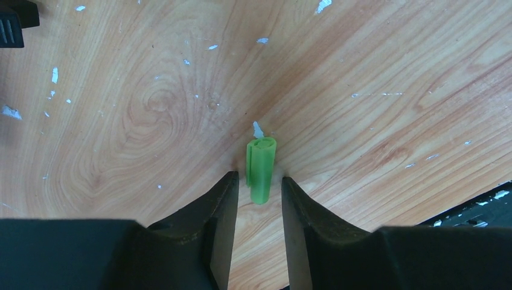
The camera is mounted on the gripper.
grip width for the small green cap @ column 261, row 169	1.4 cm
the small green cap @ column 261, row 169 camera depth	13.7 cm
